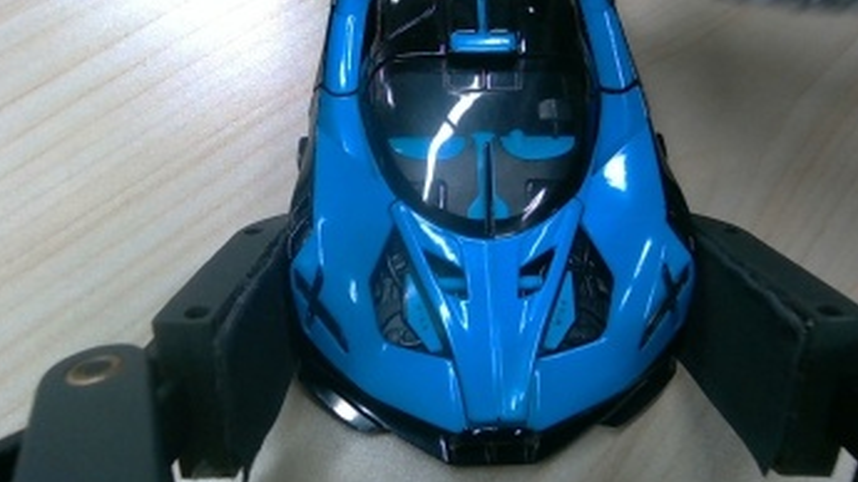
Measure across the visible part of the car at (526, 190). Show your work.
Real span ≈ 5.9 cm
Opposite edges: (297, 190), (677, 190)
Span in pixels = 677 - 297 = 380 px
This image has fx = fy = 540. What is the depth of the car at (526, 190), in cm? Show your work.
Distance from the camera = focal length * real span / span in pixels = 540 * 5.9 / 380 = 8.4 cm
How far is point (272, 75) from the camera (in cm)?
13.8
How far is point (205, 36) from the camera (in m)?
0.145
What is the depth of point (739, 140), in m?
0.128
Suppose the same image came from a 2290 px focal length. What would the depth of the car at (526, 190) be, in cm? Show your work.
Distance from the camera = focal length * real span / span in pixels = 2290 * 5.9 / 380 = 35.6 cm
